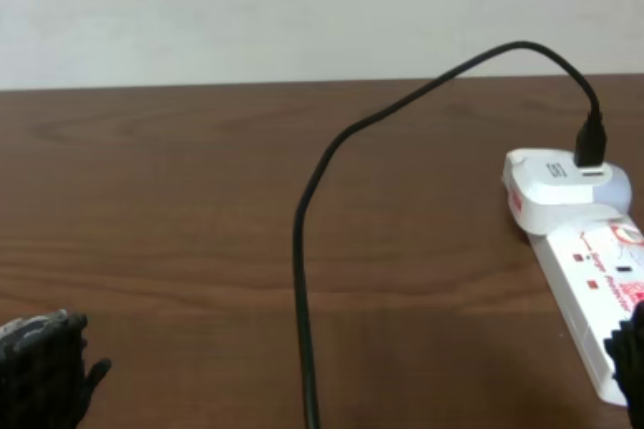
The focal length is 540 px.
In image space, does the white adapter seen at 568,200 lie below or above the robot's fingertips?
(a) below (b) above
(b)
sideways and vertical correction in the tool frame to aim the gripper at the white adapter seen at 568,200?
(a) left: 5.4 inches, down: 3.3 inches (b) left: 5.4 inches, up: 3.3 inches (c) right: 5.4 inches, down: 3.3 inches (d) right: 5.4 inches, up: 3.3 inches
(c)
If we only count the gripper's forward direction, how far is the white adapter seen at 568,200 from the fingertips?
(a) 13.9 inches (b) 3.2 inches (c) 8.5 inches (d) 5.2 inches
(c)
